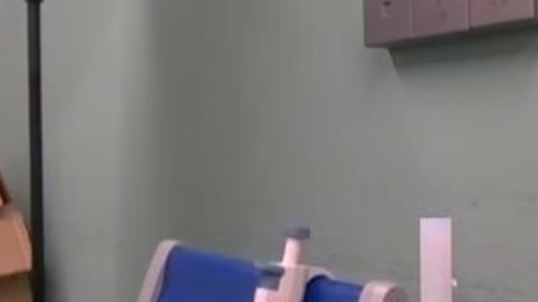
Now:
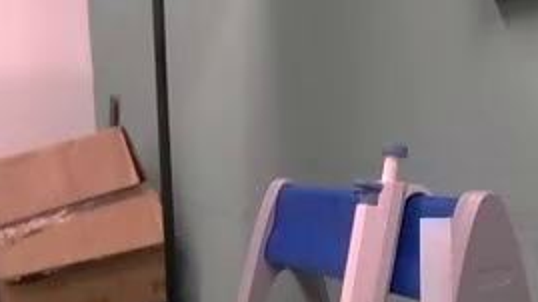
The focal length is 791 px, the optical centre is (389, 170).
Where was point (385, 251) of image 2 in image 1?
out of view
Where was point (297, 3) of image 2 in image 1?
[182, 31]
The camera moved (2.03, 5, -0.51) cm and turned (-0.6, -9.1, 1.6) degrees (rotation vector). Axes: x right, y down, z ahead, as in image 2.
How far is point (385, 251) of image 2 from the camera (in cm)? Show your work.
Match in image 1: out of view, so can't triangulate
Depth ≈ 51.8 cm
